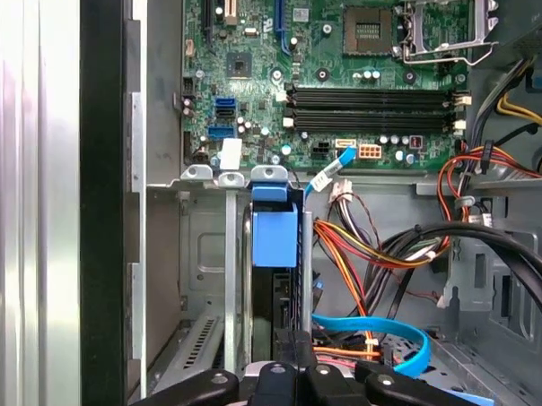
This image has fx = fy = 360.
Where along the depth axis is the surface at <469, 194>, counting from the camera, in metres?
About 0.292 m
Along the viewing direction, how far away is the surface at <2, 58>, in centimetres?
About 32.6 cm
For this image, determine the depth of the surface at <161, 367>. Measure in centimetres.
About 22.3 cm
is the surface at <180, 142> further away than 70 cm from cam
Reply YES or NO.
NO
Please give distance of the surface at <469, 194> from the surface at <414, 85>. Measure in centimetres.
About 10.4 cm
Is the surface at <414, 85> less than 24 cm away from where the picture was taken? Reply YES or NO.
NO
